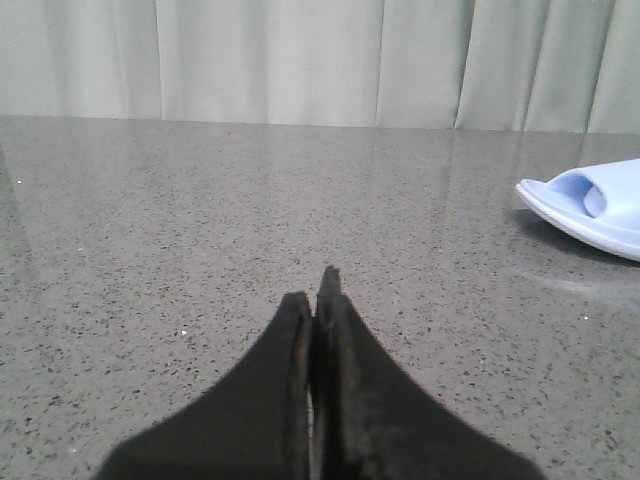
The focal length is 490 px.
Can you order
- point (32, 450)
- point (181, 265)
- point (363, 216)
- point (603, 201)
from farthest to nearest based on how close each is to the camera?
1. point (363, 216)
2. point (603, 201)
3. point (181, 265)
4. point (32, 450)

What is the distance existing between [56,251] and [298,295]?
28.8 centimetres

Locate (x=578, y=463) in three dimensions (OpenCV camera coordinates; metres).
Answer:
(0.100, 0.095, 0.191)

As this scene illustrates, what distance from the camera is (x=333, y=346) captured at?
0.099 metres

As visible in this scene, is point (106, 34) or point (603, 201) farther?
point (106, 34)

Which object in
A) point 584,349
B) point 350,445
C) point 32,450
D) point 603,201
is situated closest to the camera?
point 350,445

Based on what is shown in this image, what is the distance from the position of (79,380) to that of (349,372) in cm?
19.2

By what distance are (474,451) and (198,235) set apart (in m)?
0.334

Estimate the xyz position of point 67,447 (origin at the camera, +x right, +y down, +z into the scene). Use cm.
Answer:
(-9.9, 9.0, 19.4)

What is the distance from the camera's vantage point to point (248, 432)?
62 millimetres

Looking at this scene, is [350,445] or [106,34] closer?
[350,445]

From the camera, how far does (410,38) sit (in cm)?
68.1

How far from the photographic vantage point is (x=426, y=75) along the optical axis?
0.701 metres

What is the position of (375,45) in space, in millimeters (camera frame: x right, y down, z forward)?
(76, -240, 686)

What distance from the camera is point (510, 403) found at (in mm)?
220

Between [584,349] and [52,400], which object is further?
[584,349]

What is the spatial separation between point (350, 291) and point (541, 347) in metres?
0.110

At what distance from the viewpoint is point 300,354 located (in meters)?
0.097

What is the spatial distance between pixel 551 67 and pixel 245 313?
0.619 metres

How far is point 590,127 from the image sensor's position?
736 millimetres

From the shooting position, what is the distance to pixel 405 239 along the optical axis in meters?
0.374

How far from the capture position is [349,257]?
13.66 inches

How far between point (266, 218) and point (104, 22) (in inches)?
17.78
